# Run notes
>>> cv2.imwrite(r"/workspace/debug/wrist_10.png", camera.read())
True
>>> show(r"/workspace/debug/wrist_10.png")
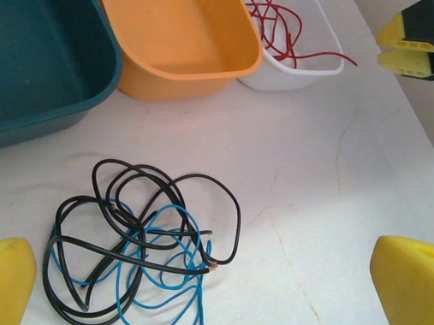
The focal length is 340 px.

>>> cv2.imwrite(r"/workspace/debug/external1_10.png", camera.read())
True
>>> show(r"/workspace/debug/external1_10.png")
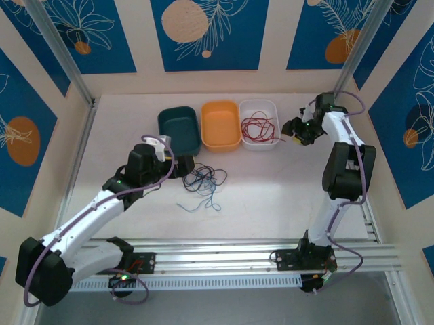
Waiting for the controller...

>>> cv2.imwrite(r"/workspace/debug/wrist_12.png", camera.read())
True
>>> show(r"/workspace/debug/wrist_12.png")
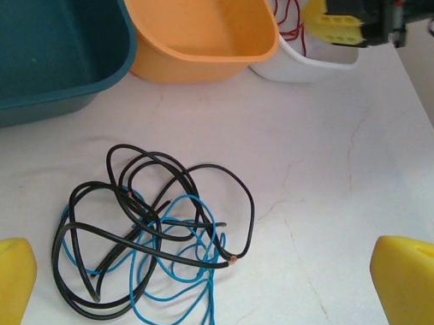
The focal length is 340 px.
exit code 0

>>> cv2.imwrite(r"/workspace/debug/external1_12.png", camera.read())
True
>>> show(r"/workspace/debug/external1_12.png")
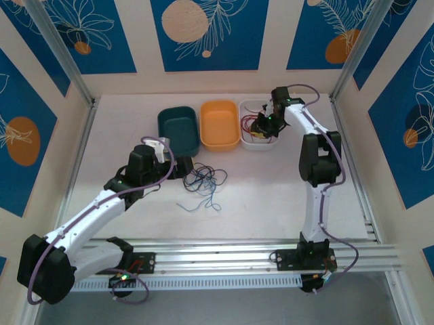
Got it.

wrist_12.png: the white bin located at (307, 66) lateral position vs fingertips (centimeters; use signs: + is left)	-11.8
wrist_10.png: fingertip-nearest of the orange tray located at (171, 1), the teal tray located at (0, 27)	teal tray
